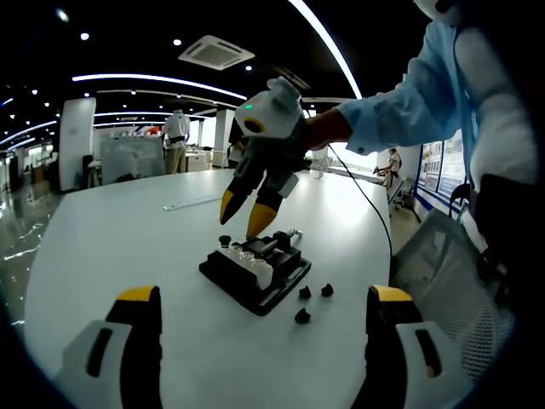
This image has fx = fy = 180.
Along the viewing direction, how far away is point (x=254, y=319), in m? about 0.19 metres
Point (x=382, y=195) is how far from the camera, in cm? about 105 centimetres
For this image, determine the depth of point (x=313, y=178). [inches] about 55 inches
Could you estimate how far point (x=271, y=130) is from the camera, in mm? about 199 millimetres
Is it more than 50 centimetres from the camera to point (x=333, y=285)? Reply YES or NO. NO
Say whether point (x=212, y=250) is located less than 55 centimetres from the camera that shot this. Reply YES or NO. YES
